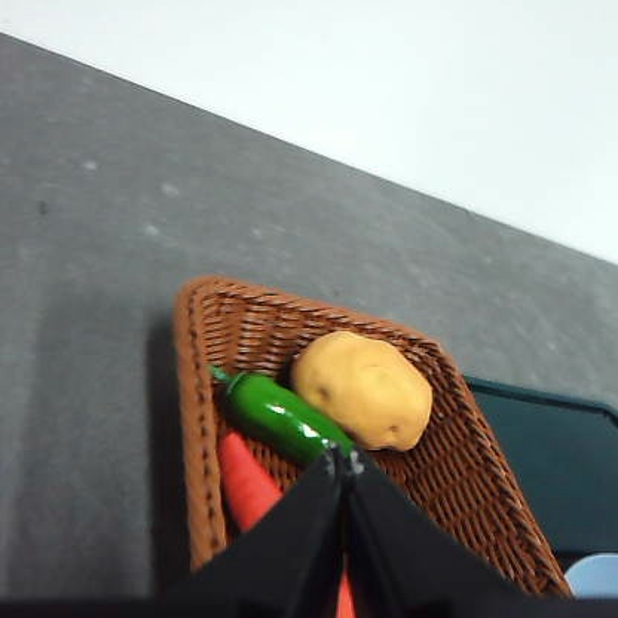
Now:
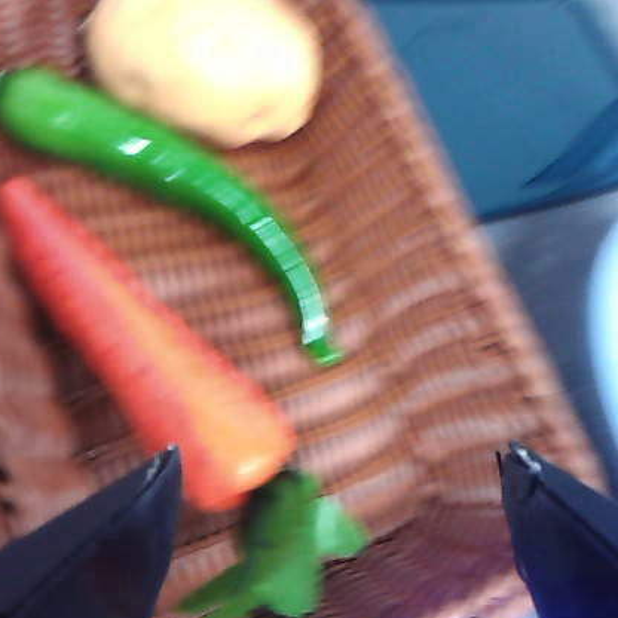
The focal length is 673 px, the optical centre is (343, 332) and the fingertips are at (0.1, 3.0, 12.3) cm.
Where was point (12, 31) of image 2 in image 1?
[245, 354]
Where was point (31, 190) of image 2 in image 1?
[242, 442]
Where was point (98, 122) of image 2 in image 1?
[293, 411]
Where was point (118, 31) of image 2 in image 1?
[320, 361]
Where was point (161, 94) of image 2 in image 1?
[337, 402]
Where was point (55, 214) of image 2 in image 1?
[253, 459]
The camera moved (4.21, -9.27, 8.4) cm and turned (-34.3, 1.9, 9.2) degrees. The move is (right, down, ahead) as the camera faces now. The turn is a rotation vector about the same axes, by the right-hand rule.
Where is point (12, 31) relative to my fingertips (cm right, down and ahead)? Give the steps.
In image 1: (245, 354)
Lens distortion: small
Corrected for the turn = (245, 354) rotated by (34.3, -1.9, -9.2) degrees = (171, -72)
Disparity in x = 171 - 12 = 159 px
Pixels from centre = 171 - 343 = -172 px
Depth = (focal length · move right - pixels from centre · move ahead) / disparity = (673 · 4.21 - (-172) · 8.4) / 159 = (2833.33 - (-1444.8)) / 159 = 4278.13 / 159 = 26.9 cm
Right of the camera ≈ -13.1 cm
Down from the camera ≈ -11.9 cm
From the fingertips = (right, down, depth) - fingertips = (-13.1, -11.9, 26.9) - (0.1, 3.0, 12.3) = (-13.2, -14.9, 14.6) cm
Between the fingers? no
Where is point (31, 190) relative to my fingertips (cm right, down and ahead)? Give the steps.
In image 1: (242, 442)
Lens distortion: small
Corrected for the turn = (242, 442) rotated by (34.3, -1.9, -9.2) degrees = (195, 39)
Disparity in x = 195 - 31 = 164 px
Pixels from centre = 195 - 343 = -148 px
Depth = (focal length · move right - pixels from centre · move ahead) / disparity = (673 · 4.21 - (-148) · 8.4) / 164 = (2833.33 - (-1243.2)) / 164 = 4076.53 / 164 = 24.9 cm
Right of the camera = (x - centre x) · depth / focal length = (31 - 343) · 24.9 / 673 = -11.5 cm
Down from the camera = (y - centre y) · depth / focal length = (190 - 332) · 24.9 / 673 = -5.3 cm
From the fingertips = (right, down, depth) - fingertips = (-11.5, -5.3, 24.9) - (0.1, 3.0, 12.3) = (-11.6, -8.3, 12.6) cm
Between the fingers? no
